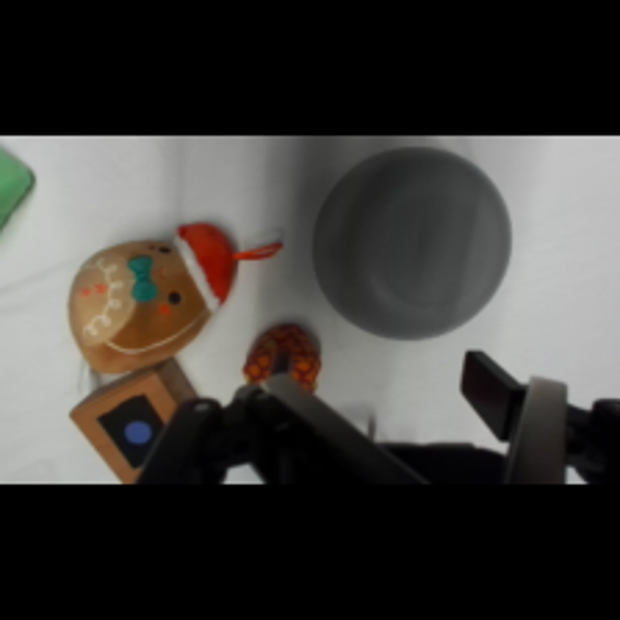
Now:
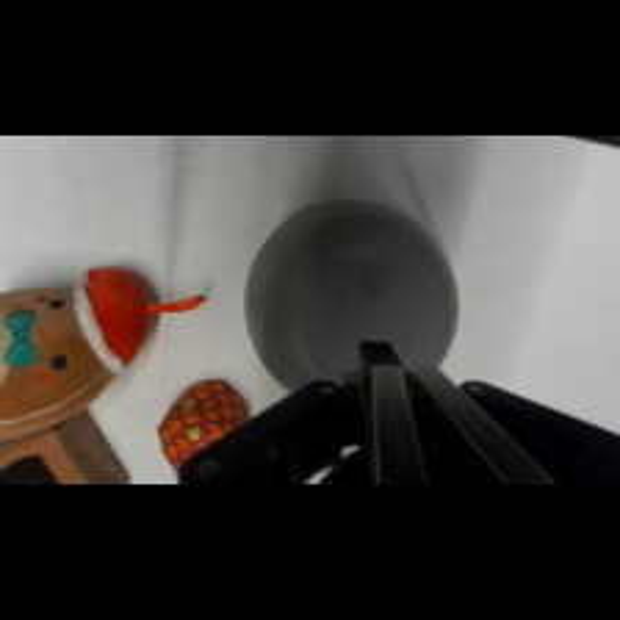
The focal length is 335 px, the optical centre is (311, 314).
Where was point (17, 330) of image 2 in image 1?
[139, 271]
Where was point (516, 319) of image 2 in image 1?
[557, 252]
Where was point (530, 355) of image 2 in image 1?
[571, 286]
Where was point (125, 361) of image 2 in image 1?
[221, 301]
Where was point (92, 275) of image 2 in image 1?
[183, 230]
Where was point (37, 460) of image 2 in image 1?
[142, 400]
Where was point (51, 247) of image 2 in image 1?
[141, 209]
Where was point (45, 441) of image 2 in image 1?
[149, 382]
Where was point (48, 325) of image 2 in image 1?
[162, 266]
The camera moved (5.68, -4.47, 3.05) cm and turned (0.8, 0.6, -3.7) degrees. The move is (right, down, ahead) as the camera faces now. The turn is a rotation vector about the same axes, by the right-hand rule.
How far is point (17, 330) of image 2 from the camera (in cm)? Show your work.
In image 1: (139, 271)
Lens distortion: small
Corrected for the turn = (139, 271) rotated by (-0.8, -0.6, 3.7) degrees = (138, 264)
Disparity in x = 138 - 17 = 121 px
Pixels from centre = 138 - 311 = -173 px
Depth = (focal length * move right - pixels from centre * move ahead) / disparity = (335 * 5.68 - (-173) * 3.05) / 121 = (1902.8 - (-527.65)) / 121 = 2430.45 / 121 = 20.1 cm
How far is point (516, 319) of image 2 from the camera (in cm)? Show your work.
In image 1: (557, 252)
Lens distortion: small
Corrected for the turn = (557, 252) rotated by (-0.8, -0.6, 3.7) degrees = (554, 273)
Disparity in y = 273 - 319 = -46 px
Pixels from centre = 273 - 314 = -41 px
Depth = (focal length * move down - pixels from centre * move ahead) / disparity = (335 * (-4.47) - (-41) * 3.05) / (-46) = (-1497.45 - (-125.05)) / (-46) = -1372.4 / (-46) = 29.8 cm
